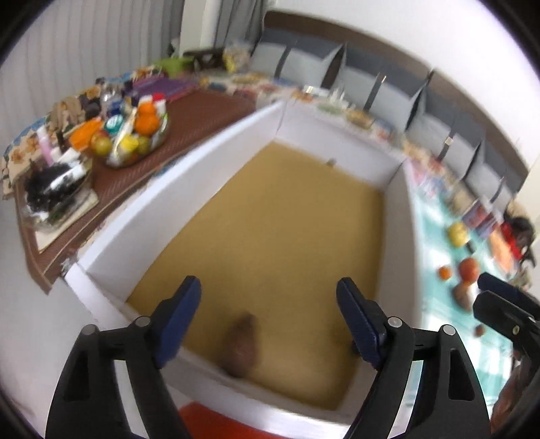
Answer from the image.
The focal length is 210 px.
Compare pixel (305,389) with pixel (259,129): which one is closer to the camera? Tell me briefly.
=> Pixel (305,389), it seems.
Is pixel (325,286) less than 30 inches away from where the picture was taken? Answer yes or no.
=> yes
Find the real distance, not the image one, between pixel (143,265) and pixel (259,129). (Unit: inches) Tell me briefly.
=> They're about 11.7 inches apart.
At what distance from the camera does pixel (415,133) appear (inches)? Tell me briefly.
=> I'd say 40.4 inches.
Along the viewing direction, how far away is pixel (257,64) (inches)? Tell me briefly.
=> I'd say 45.0 inches.
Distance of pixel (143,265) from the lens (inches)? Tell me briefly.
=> Its depth is about 8.4 inches.
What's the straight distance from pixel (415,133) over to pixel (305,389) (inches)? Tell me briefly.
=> Just about 57.1 inches.
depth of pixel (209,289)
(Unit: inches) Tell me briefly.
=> Its depth is about 9.1 inches.
